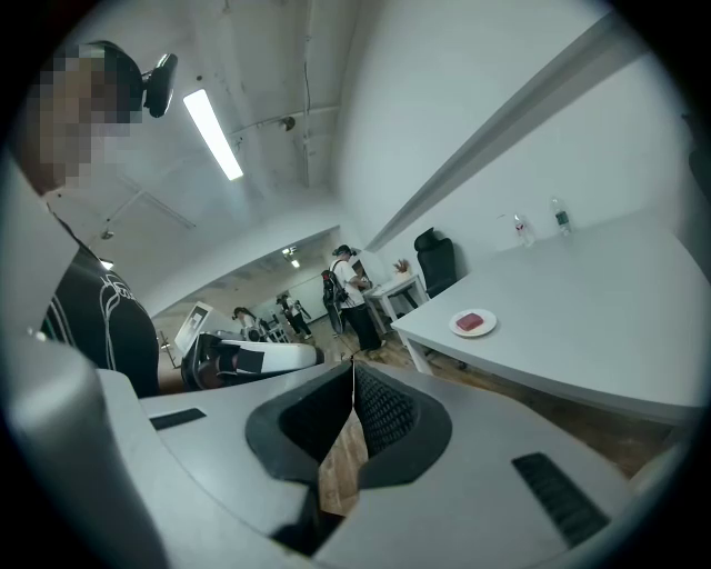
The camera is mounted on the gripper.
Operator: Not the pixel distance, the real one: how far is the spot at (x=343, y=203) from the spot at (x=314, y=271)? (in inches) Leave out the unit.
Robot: 117.9
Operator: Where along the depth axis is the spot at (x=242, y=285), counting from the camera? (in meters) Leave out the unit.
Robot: 4.872
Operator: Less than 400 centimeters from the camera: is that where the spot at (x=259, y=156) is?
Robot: yes
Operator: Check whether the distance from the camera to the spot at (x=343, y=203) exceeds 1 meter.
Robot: yes
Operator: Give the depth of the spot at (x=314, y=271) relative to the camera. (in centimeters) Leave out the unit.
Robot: 537.6
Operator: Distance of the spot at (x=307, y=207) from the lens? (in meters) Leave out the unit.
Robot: 2.867
